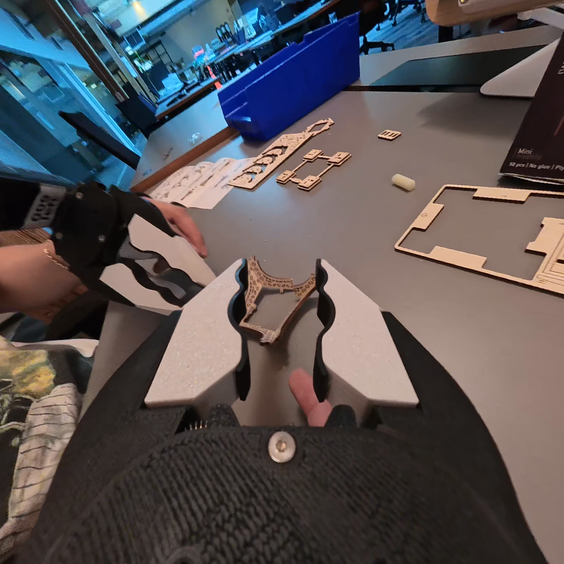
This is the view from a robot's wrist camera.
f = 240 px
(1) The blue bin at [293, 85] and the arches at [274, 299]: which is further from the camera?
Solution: The blue bin
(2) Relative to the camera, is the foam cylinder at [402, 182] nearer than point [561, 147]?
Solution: No
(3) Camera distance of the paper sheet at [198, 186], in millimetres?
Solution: 504 millimetres
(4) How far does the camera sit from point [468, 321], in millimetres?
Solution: 147 millimetres
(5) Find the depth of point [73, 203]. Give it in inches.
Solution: 8.1 inches
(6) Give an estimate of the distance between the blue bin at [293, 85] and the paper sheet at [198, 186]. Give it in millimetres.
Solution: 280 millimetres
